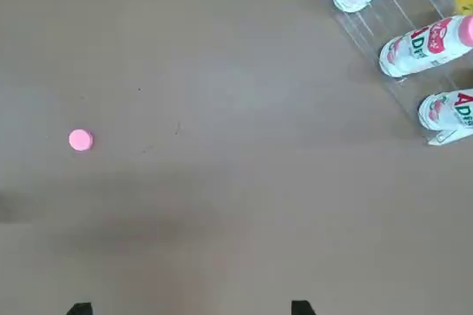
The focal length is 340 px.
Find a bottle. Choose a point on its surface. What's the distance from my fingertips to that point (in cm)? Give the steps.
Where the fingertips would meet: pixel (195, 304), depth: about 15.6 cm
Bottle: pixel (430, 46), depth: about 46.3 cm
Forward = object depth - fingertip depth = 46.3 - 15.6 = 30.7 cm
Right of the fingertips: about 30.9 cm
Down from the fingertips: about -24.9 cm
Distance = sqrt(forward^2 + right^2 + down^2) = sqrt(30.7^2 + 30.9^2 + (-24.9)^2) = 50.2 cm
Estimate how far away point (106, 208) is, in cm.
64.0
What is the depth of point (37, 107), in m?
0.606
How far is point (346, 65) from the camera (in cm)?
59.4
